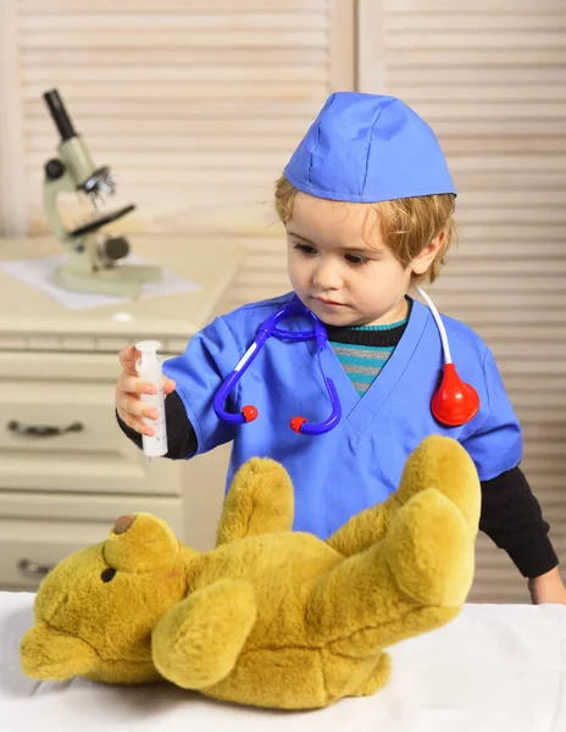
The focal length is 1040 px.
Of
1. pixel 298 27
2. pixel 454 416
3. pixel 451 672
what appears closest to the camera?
pixel 451 672

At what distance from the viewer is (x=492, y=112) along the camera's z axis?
208 centimetres

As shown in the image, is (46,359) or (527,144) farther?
(527,144)

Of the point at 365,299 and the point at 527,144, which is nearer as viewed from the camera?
the point at 365,299

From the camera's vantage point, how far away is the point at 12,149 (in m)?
2.15

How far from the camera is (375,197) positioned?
95cm

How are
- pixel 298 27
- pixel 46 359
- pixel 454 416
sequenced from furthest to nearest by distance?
pixel 298 27, pixel 46 359, pixel 454 416

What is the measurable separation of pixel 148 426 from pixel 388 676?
0.98 feet

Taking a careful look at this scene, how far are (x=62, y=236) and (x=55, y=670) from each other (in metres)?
1.26

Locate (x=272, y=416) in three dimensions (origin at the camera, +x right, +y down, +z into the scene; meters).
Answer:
(-0.01, 0.05, 1.09)

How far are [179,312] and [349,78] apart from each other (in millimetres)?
701

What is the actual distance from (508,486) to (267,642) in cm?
47

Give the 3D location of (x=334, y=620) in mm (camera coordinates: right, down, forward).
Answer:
(37, 182, 742)

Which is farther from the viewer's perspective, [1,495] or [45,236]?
[45,236]

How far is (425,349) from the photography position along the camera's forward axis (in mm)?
1099

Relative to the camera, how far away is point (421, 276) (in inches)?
43.3

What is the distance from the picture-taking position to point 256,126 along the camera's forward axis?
2111mm

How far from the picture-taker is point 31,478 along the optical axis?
5.82ft

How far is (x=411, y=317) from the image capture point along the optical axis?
1107 millimetres

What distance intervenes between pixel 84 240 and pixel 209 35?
0.52 metres

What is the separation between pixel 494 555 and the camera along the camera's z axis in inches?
89.8

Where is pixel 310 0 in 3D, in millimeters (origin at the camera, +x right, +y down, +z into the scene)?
(54, -721, 2045)

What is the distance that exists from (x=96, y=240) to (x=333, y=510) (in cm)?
105
